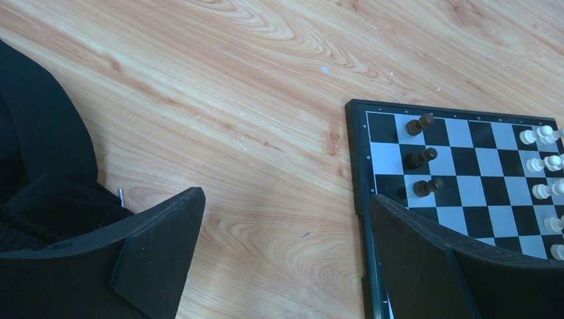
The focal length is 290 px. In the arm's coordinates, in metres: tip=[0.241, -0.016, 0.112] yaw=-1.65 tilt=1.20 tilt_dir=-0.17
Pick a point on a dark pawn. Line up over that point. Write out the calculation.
Dark pawn: pixel (416, 125)
Spot straight below the gripper: (255, 220)
Offset right in the image ≈ 0.148 m
Offset up in the image ≈ 0.096 m
Image right, in the arm's axes = (cos(yaw), sin(yaw)) = (cos(-1.65), sin(-1.65)) = (-0.079, -0.997)
Image up, in the arm's axes = (-sin(yaw), cos(yaw)) = (0.997, -0.079)
Move = offset right × image right + offset up × image up = 0.148 × (-0.079, -0.997) + 0.096 × (0.997, -0.079) = (0.084, -0.155) m
Target = tip + move = (0.241, -0.016) + (0.084, -0.155) = (0.325, -0.171) m
Length of the move = √(0.084² + (-0.155)²) = 0.176 m
Already lined up (within 0.02 m)? 0.176 ≥ 0.02, so no
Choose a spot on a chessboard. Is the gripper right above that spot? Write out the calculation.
Chessboard: pixel (484, 204)
Spot straight below the gripper: (255, 220)
Offset right in the image ≈ 0.233 m
Offset up in the image ≈ 0.026 m
Image right, in the arm's axes = (cos(yaw), sin(yaw)) = (cos(-1.65), sin(-1.65)) = (-0.079, -0.997)
Image up, in the arm's axes = (-sin(yaw), cos(yaw)) = (0.997, -0.079)
Move = offset right × image right + offset up × image up = 0.233 × (-0.079, -0.997) + 0.026 × (0.997, -0.079) = (0.008, -0.234) m
Target = tip + move = (0.241, -0.016) + (0.008, -0.234) = (0.249, -0.250) m
Length of the move = √(0.008² + (-0.234)²) = 0.234 m
Lined up (within 0.02 m)? 0.234 ≥ 0.02, so no
